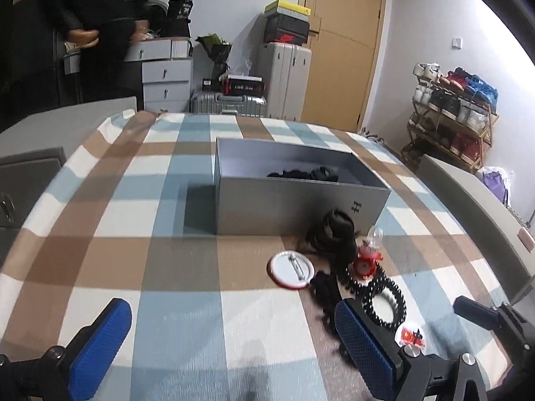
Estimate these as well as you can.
From this camera angle, which side of the white dresser should you avoid searching to find the round pin badge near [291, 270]: left or right?
A: right B: left
-> B
If the items were listed from top to bottom as they appear in the image, would the round pin badge come after the white dresser?
A: no B: yes
-> B
If the two objects switched spots, which would shift right in the camera's view, the white dresser or the round pin badge?
A: the round pin badge B: the white dresser
-> B
Is it false that the round pin badge is closer to the camera than the white dresser?
A: no B: yes
-> A
If you ran a tape measure from the lens to each object, which of the white dresser or the round pin badge would give the larger reading?
A: the round pin badge B: the white dresser
-> B
